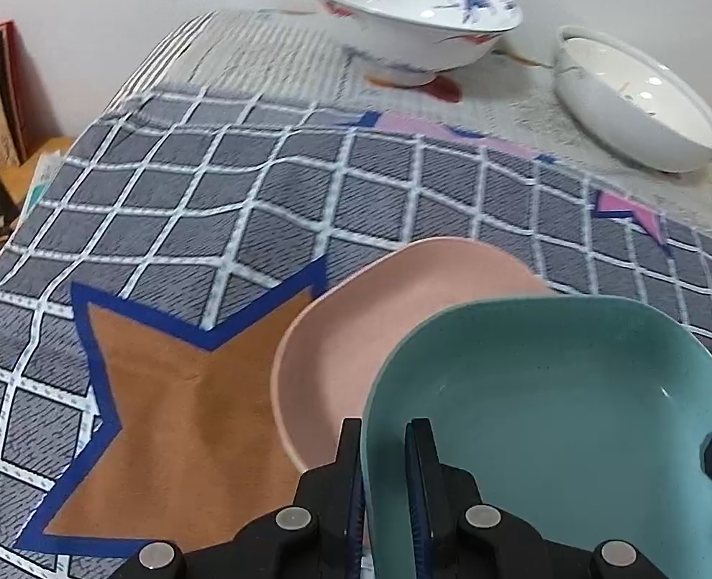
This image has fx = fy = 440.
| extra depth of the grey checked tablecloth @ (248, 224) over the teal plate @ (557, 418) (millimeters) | 76 |
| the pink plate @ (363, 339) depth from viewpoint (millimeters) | 197 |
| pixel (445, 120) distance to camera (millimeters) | 322 |
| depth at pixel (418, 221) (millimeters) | 243 |
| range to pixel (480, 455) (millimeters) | 127 |
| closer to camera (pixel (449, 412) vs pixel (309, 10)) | pixel (449, 412) |
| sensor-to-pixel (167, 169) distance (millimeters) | 249 |
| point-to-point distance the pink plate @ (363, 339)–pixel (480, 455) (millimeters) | 84 |
